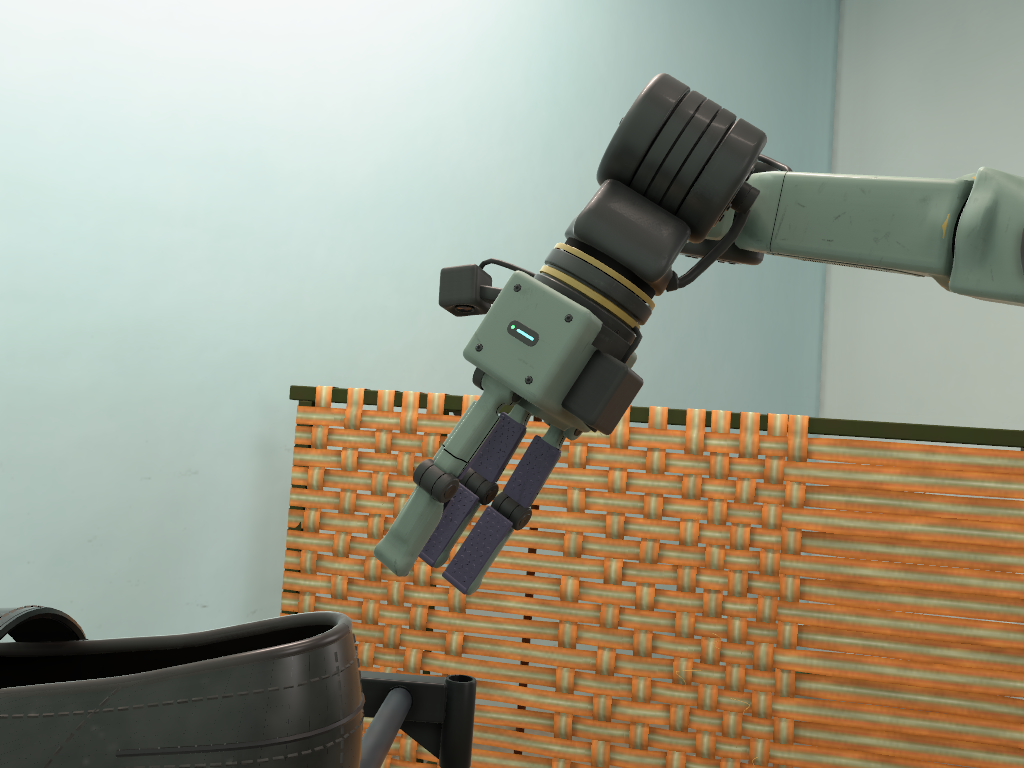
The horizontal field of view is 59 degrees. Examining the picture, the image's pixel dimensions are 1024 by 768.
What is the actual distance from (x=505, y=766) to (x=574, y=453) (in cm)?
56.7

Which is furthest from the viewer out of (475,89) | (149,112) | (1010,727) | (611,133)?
(611,133)

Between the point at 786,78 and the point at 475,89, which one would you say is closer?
the point at 475,89

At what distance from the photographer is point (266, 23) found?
1857 mm

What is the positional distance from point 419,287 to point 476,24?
674 mm

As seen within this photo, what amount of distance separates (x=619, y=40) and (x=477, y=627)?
1.728 meters

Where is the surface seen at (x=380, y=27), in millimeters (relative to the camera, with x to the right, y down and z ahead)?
(-294, -797, 2041)

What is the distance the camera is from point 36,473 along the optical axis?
1577mm

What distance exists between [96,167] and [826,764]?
163.0 cm

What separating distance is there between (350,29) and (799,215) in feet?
5.042

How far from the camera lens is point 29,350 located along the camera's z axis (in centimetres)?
156.8

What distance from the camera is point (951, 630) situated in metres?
1.484

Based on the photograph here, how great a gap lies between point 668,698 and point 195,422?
1.015 m

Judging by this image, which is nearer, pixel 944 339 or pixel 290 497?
pixel 290 497

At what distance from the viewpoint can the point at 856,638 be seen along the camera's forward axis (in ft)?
4.968

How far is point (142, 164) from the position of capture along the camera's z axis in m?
1.693

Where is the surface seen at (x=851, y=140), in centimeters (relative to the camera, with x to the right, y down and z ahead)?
(123.1, -88.3, 330.8)

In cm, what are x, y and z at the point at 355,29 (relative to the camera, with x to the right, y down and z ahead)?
(-34.3, -77.6, 199.7)

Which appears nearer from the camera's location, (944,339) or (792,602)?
(792,602)

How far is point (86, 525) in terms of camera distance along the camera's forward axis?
1.632 m

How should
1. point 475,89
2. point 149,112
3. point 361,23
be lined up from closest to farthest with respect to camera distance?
1. point 149,112
2. point 361,23
3. point 475,89

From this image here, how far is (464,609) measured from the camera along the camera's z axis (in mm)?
1647

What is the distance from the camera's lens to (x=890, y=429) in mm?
1525
